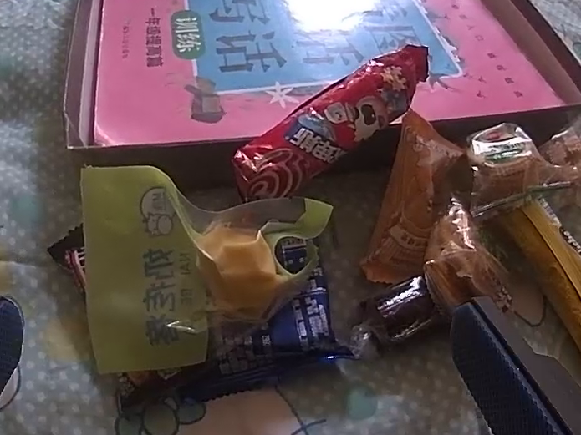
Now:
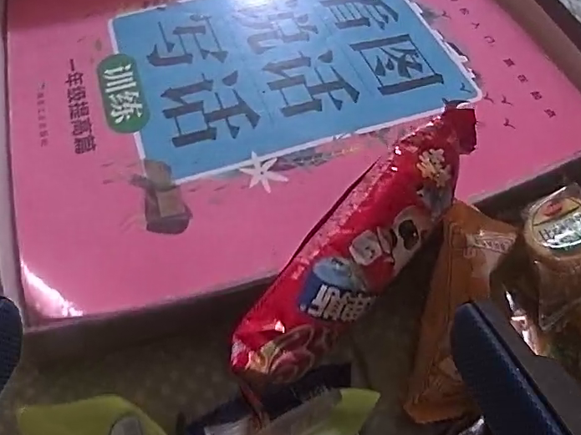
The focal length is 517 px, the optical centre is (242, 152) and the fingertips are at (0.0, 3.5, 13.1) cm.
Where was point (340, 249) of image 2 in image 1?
[318, 109]
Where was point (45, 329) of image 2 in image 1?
[103, 147]
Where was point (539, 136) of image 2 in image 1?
[503, 104]
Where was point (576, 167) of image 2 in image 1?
[524, 119]
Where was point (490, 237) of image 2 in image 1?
[438, 145]
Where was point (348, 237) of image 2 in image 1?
[324, 104]
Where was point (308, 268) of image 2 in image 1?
[294, 118]
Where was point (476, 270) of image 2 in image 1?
[422, 160]
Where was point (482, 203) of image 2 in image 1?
[436, 123]
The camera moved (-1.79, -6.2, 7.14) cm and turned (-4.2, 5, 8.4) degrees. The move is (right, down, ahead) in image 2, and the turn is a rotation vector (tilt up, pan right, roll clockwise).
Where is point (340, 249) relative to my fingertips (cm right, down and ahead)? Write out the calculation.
Match in image 1: (318, 109)
Lens distortion: small
Without the rotation = (318, 109) rotated by (4.2, -5, -8.4) degrees = (263, 64)
Disparity in y = 64 - 249 = -185 px
Pixels from centre = 64 - 152 = -88 px
Depth = (focal length * move down - pixels from centre * move ahead) / disparity = (517 * (-6.2) - (-88) * 7.14) / (-185) = (-3205.4 - (-628.32)) / (-185) = -2577.08 / (-185) = 13.9 cm
Right of the camera = (x - centre x) * depth / focal length = (340 - 242) * 13.9 / 517 = 2.6 cm
Down from the camera = (y - centre y) * depth / focal length = (249 - 152) * 13.9 / 517 = 2.6 cm
From the fingertips = (right, down, depth) - fingertips = (2.6, 2.6, 13.9) - (0.0, 3.5, 13.1) = (2.6, -0.9, 0.8) cm
Between the fingers? maybe
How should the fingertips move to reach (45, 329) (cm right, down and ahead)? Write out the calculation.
Match in image 1: (103, 147)
Lens distortion: too large to triangulate
Depth ≈ 14.2 cm
Right of the camera ≈ -6.0 cm
Down from the camera ≈ 5.3 cm
From the fingertips = (right, down, depth) - fingertips = (-6.0, 5.3, 14.2) - (0.0, 3.5, 13.1) = (-6.0, 1.8, 1.1) cm
Between the fingers? no
